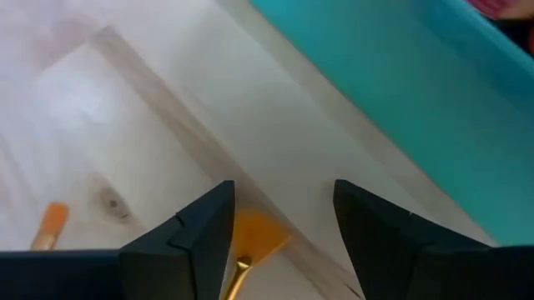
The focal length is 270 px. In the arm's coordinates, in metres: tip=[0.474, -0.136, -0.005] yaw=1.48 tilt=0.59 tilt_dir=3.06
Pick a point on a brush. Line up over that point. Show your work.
Brush: pixel (249, 249)
Going straight down, the gripper lands at: (290, 194)
Offset right in the picture ≈ -0.017 m
Offset up in the picture ≈ -0.023 m
Picture right, in the arm's axes = (cos(yaw), sin(yaw)) = (cos(1.48), sin(1.48)) = (0.091, 0.996)
Picture up, in the arm's axes = (-sin(yaw), cos(yaw)) = (-0.996, 0.091)
Move = offset right · picture right + offset up · picture up = -0.017 · (0.091, 0.996) + (-0.023) · (-0.996, 0.091) = (0.021, -0.019) m
Target = tip + move = (0.474, -0.136) + (0.021, -0.019) = (0.495, -0.155) m
Length of the move = √(0.021² + (-0.019)²) = 0.028 m
Lined up already (within 0.02 m)? 0.028 ≥ 0.02, so no
